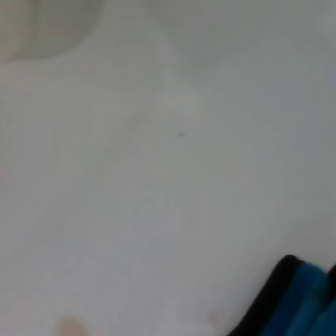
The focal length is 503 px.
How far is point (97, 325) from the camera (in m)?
0.23
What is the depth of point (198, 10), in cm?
26.5
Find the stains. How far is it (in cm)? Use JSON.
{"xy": [72, 332], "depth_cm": 23.0}
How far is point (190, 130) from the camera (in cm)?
25.4
